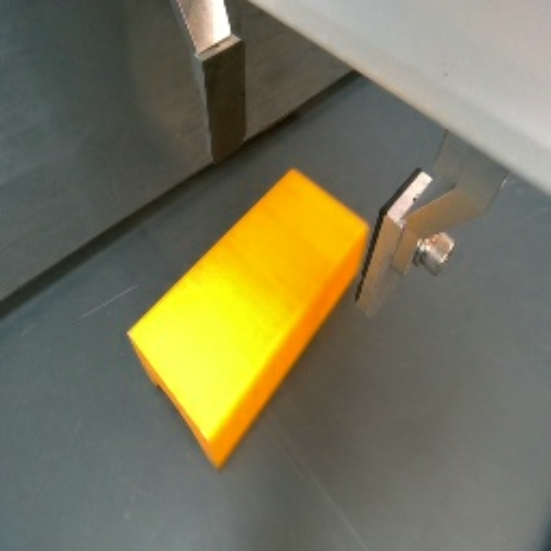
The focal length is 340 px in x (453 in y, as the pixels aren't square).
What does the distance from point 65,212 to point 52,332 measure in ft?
0.151

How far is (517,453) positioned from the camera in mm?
137

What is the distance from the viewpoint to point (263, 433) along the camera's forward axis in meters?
0.140

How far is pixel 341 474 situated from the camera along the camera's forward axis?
0.436 ft

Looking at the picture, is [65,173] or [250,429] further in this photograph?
[65,173]

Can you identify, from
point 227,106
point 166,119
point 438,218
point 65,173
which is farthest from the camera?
point 166,119

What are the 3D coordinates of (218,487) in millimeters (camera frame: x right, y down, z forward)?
(-20, 61, 130)

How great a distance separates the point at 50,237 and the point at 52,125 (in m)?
0.042

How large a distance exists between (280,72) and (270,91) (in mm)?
14

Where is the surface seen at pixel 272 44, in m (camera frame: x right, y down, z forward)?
(0.002, -0.118, 0.225)

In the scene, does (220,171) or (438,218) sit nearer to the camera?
(438,218)

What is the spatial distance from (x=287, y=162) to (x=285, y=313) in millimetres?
111

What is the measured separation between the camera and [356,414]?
14.4 centimetres

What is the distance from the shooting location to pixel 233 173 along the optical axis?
0.711 feet

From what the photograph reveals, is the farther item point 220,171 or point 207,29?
point 220,171

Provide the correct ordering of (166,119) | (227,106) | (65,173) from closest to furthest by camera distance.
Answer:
(227,106) < (65,173) < (166,119)

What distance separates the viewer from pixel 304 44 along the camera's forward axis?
238 millimetres

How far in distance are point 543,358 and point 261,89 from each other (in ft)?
0.633

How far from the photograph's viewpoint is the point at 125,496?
0.420 feet

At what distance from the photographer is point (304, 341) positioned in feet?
0.488

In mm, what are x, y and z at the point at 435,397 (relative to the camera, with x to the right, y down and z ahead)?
(74, 40, 148)

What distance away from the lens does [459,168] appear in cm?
9.0

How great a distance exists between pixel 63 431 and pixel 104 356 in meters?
0.028
